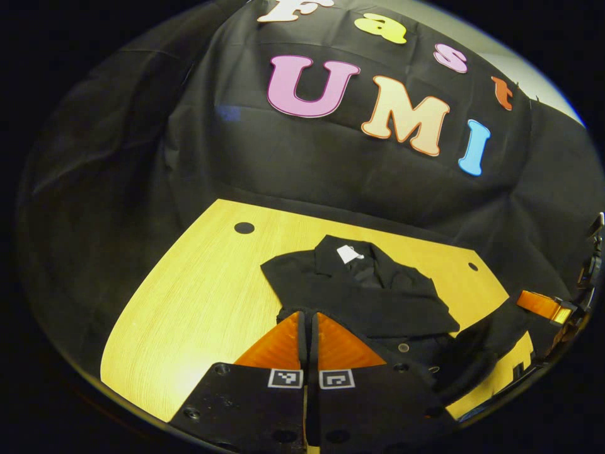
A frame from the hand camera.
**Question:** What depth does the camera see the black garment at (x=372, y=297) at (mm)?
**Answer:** Looks like 327 millimeters.

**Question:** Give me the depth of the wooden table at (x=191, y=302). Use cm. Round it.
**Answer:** That's 27 centimeters.

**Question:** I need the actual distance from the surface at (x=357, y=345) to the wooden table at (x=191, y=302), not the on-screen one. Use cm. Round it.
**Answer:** My estimate is 28 centimeters.

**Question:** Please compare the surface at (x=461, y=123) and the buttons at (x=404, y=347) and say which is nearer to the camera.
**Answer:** The nearer one is the buttons at (x=404, y=347).

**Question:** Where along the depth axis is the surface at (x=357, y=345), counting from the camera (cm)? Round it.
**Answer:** That's 9 centimeters.

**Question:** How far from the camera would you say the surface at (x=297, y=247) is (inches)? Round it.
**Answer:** 18 inches, roughly.

